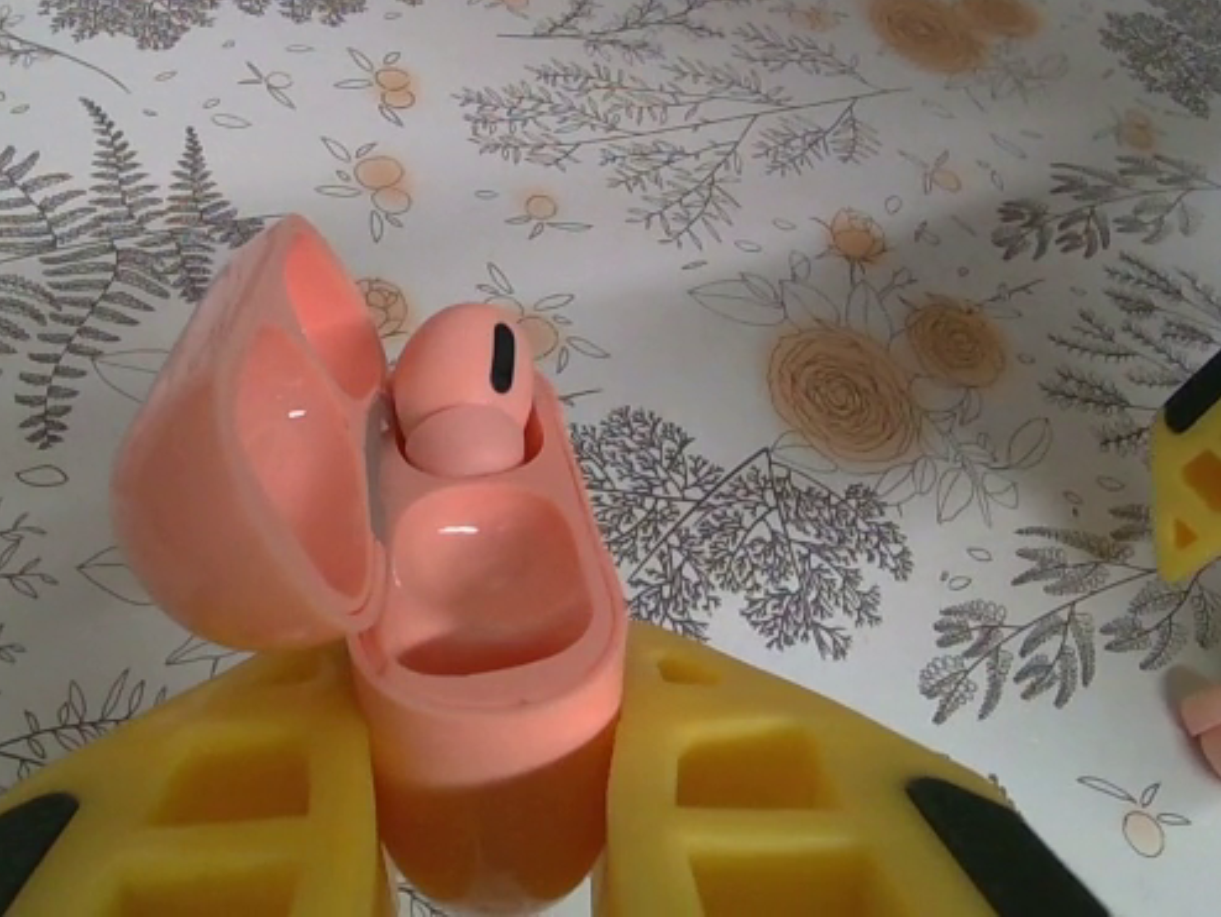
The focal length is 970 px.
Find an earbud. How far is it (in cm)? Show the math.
Location: (460, 379)
Edge pixels: (394, 390), (532, 390)
Apparent size = 532 - 394 = 138 px
Real size ≈ 1.4 cm
Distance = focal length · real size / apparent size = 970 · 1.4 / 138 = 9.8 cm
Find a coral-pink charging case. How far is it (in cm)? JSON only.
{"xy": [275, 520], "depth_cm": 6.1}
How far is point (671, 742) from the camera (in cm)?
6.8
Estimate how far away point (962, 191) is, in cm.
29.0
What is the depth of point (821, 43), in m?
0.323
